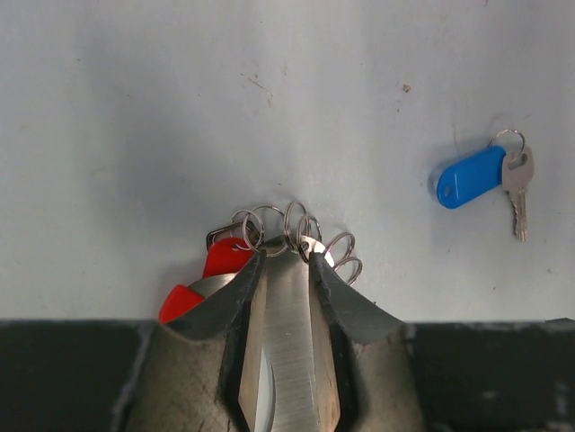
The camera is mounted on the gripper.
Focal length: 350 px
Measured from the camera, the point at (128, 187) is 0.140 metres away.
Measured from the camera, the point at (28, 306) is 0.139 metres away.
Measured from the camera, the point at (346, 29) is 0.150 metres away.
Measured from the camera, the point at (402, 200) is 0.173 metres away.
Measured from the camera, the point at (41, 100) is 0.126 metres away.
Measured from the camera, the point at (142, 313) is 0.151 metres away.
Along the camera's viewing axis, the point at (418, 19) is 0.157 metres out.
